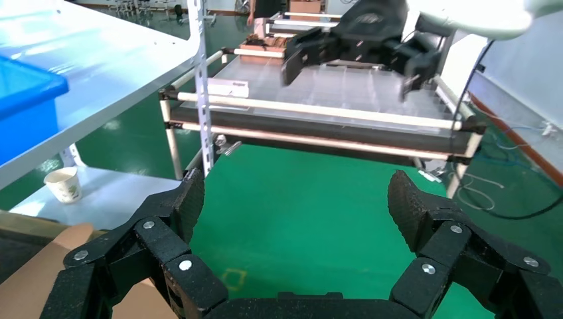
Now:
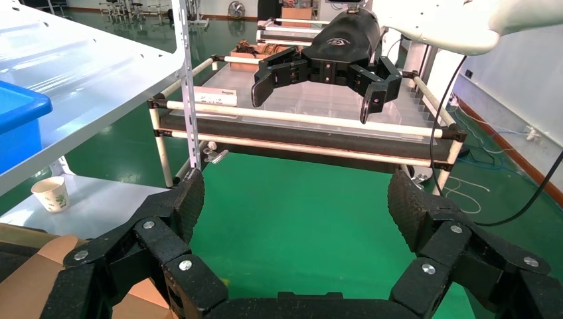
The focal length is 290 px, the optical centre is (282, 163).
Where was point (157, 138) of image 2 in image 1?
[168, 130]
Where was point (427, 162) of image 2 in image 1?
[444, 155]
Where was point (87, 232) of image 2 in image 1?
[100, 222]
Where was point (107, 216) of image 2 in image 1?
[119, 207]
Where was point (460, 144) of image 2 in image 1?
[479, 137]
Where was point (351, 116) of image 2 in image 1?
[365, 108]
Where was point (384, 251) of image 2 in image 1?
[404, 245]
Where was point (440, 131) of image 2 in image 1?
[459, 124]
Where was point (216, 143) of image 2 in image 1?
[226, 136]
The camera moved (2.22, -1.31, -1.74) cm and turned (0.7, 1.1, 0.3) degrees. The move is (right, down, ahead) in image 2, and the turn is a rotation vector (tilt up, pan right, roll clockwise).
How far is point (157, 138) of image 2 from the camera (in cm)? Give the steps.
Same point in image 1: (168, 130)
Lens distortion: small
Corrected for the turn = (168, 130) rotated by (-0.7, -1.1, -0.3) degrees = (162, 134)
Parallax in x = 162 - 157 = 5 px, too small to triangulate
Estimated depth ≈ 106.0 cm
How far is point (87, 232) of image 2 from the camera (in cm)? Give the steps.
Same point in image 1: (100, 222)
Lens distortion: small
Corrected for the turn = (100, 222) rotated by (-0.7, -1.1, -0.3) degrees = (92, 227)
Parallax in x = 92 - 87 = 5 px, too small to triangulate
Estimated depth ≈ 70.7 cm
